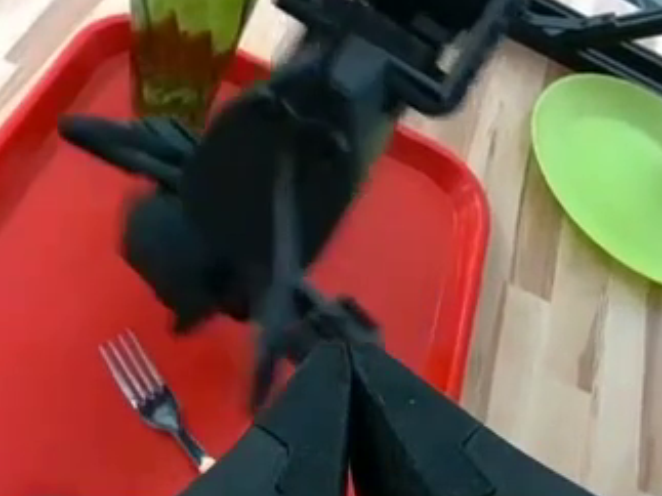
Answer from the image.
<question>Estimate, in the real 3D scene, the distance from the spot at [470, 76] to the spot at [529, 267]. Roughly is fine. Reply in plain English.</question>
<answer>Taking depth into account, the spot at [470, 76] and the spot at [529, 267] are 33 cm apart.</answer>
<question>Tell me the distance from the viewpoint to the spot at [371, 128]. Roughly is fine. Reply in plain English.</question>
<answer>Measured from the camera, the spot at [371, 128] is 24 cm away.</answer>
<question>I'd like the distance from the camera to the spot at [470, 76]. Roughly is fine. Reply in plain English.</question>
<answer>The scene depth at the spot at [470, 76] is 26 cm.</answer>
